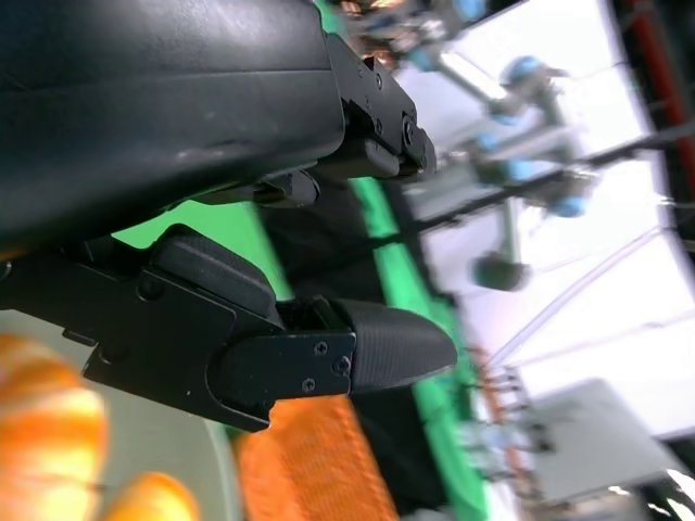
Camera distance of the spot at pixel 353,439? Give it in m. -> 0.438 m.
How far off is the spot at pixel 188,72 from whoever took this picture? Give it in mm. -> 54 mm.
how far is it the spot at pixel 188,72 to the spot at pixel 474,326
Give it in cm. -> 211.9 cm.
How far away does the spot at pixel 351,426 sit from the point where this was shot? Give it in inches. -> 17.3 in.
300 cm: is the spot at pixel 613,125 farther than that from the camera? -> No.
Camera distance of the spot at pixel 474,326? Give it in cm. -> 205.8 cm.
